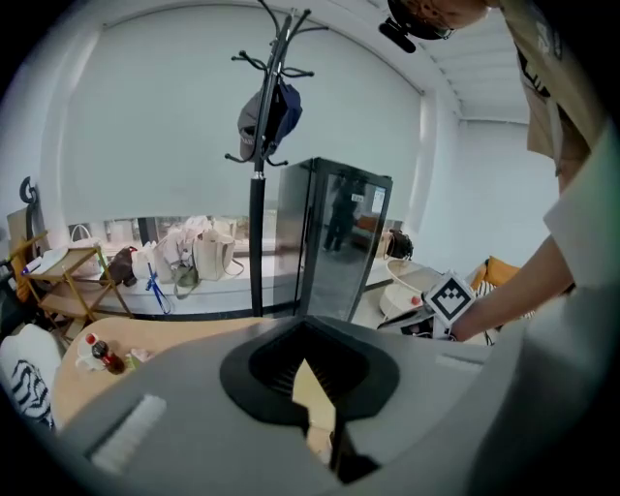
- Can you see whether the spot at pixel (266, 252) or the spot at pixel (422, 236) is farther from the camera?
- The spot at pixel (422, 236)
- Estimate how far from the lens the spot at pixel (380, 260) is.
- Around 1.47 m
- Give me the depth of the spot at pixel (332, 124).
- Around 0.91 m
- What's the z-distance of the spot at pixel (206, 289) from the camera?
- Around 0.80 m
- Depth estimate for the spot at pixel (416, 328), please.
- Around 0.21 m
